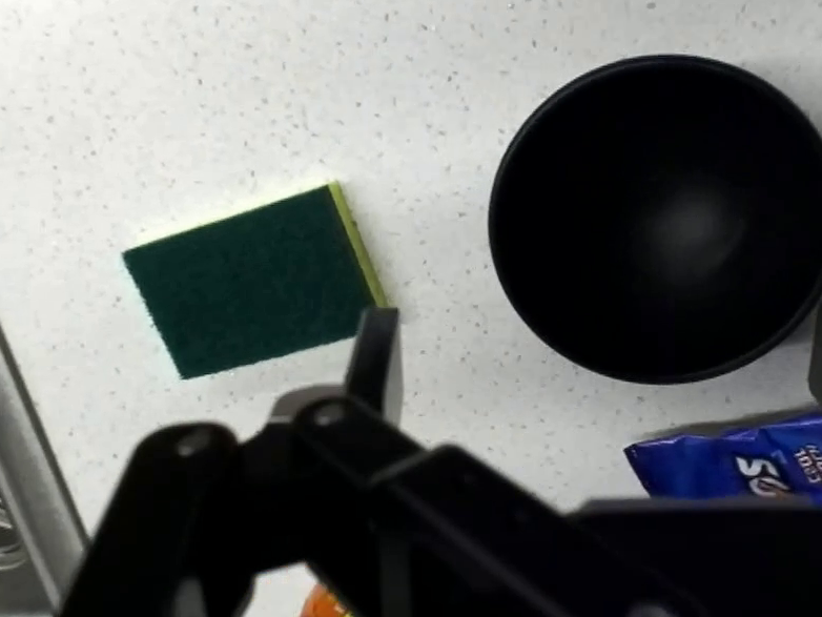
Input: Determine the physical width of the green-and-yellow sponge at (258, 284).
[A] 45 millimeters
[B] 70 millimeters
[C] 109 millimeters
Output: B
